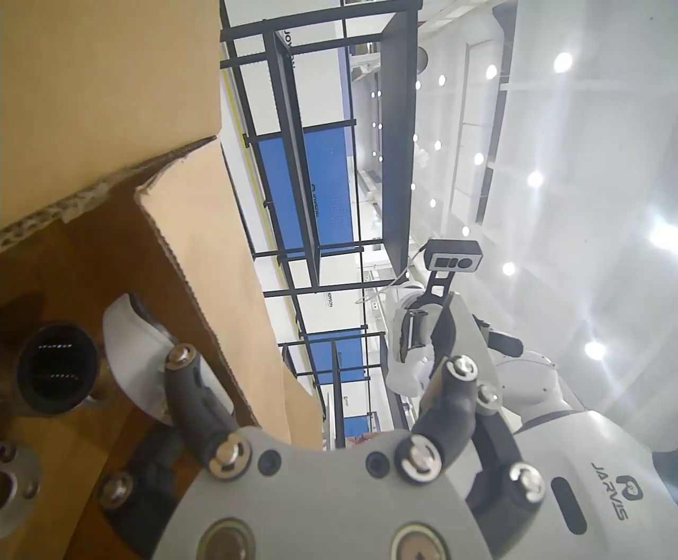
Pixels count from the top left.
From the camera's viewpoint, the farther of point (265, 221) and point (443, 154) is point (443, 154).
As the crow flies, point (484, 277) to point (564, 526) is 5.90 metres.
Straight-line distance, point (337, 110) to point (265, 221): 1.38 metres.
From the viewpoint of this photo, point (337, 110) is 2.38 metres away.
